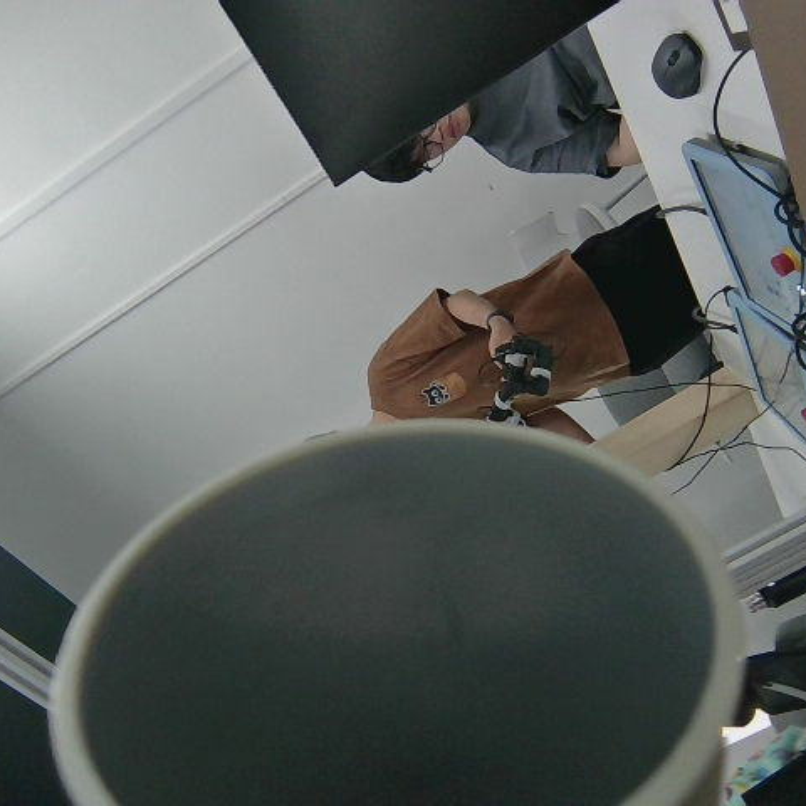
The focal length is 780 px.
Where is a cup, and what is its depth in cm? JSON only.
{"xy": [405, 623], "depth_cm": 14.4}
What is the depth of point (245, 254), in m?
2.649
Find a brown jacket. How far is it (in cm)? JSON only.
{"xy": [575, 323], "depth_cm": 194.6}
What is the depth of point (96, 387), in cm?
283.3
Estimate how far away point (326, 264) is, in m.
2.704
